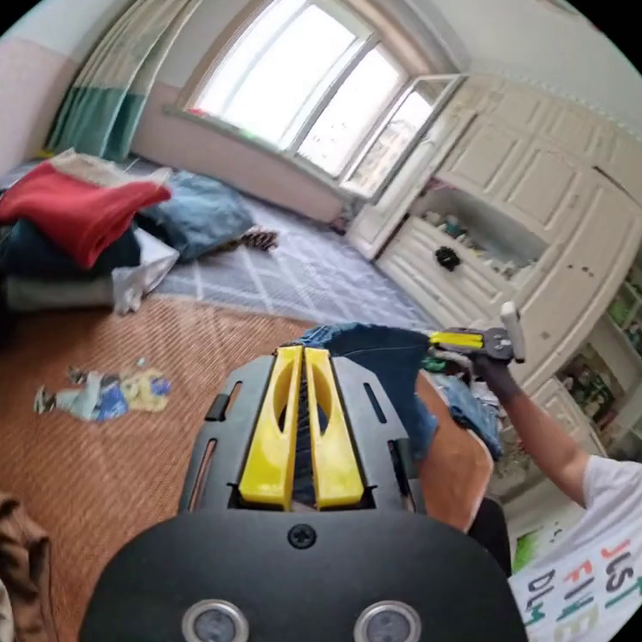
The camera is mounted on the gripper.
**Could you work out the distance between the surface at [416, 247] and the surface at [292, 188] in feet? Just the number.**
4.5

**Give me the depth of the surface at [246, 282]. Measure in feet. Just the number.**
2.6

**Estimate the real-world distance between the surface at [186, 181] and the surface at [260, 476]. Measure in feet. Just the number.**
3.7

**What distance is there between the surface at [427, 249] and the surface at [246, 282] in feet? Just the number.**
6.1

**Depth estimate for the surface at [260, 476], please. Measure in feet. Just the number.**
0.2

**What's the z-distance of the surface at [292, 188] from the camera in feet? Just the number.**
7.6

